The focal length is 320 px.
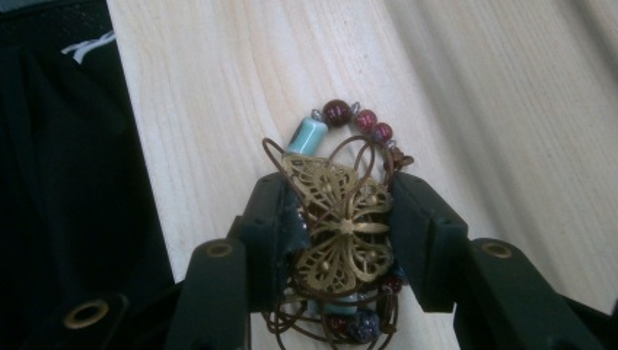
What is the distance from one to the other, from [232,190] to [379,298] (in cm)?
6.2

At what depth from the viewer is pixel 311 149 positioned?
9.1 centimetres

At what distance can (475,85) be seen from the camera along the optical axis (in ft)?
0.397

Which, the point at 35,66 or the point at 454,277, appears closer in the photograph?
the point at 454,277

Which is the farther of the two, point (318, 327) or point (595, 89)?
point (595, 89)

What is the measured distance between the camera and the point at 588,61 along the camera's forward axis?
122mm

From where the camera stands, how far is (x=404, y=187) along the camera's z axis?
0.276ft

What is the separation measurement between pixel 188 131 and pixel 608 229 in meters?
0.155

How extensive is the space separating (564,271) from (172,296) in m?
0.125

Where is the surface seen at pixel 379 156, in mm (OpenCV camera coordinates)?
(21, -5, 95)

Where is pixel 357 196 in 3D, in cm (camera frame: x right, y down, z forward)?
(1.3, 0.6, 8.6)

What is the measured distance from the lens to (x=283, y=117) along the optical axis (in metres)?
0.119

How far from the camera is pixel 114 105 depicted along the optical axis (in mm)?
206

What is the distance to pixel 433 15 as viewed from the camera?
12.6cm

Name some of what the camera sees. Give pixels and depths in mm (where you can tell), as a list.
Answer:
- wooden table (510,110): 119 mm
- bracelet (340,219)

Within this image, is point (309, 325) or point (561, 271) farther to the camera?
point (561, 271)

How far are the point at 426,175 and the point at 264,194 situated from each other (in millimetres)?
63

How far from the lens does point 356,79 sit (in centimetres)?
12.1
